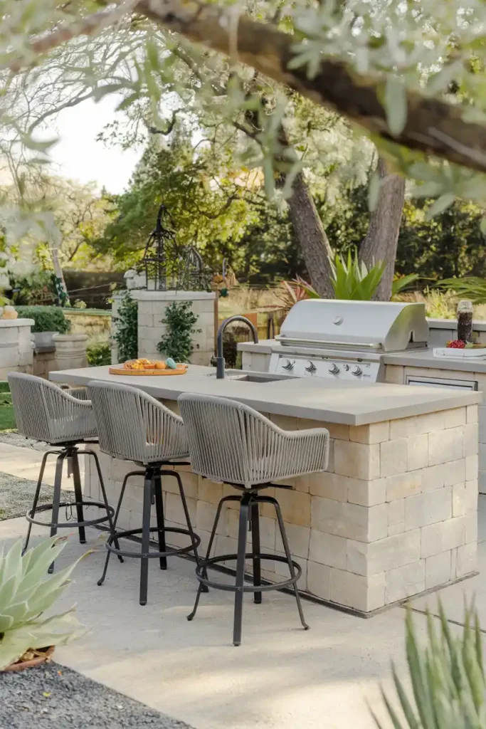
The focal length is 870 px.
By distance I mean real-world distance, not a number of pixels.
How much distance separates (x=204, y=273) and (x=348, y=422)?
904 cm

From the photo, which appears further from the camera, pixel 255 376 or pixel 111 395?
pixel 255 376

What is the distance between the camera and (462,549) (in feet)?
14.4

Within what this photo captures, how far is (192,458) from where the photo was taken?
3.86 m

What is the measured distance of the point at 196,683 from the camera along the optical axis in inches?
128

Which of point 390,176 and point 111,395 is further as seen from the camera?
point 111,395

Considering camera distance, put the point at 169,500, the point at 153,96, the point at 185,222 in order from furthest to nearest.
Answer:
1. the point at 185,222
2. the point at 169,500
3. the point at 153,96

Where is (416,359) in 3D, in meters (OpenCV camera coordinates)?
(1.21, -0.04, 6.04)

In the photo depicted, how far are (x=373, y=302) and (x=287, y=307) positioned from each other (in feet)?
16.2

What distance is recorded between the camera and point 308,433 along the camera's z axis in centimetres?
373

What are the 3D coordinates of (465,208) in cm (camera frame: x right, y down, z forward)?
(447, -312, 1745)

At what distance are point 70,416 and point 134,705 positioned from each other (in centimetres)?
186

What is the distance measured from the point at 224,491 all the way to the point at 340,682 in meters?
1.46

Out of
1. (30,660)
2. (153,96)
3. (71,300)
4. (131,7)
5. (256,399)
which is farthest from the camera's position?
(71,300)

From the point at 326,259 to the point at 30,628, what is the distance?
10.1 meters

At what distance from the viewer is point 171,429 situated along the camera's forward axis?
4145 mm

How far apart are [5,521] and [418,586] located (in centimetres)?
274

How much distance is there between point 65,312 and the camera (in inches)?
599

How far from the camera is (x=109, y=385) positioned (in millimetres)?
4184

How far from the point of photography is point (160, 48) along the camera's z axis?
1.58m

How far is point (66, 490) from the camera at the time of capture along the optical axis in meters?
6.33

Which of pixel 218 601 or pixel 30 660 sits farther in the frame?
pixel 218 601

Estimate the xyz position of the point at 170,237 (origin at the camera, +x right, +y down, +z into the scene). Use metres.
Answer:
(-1.00, -1.75, 11.98)
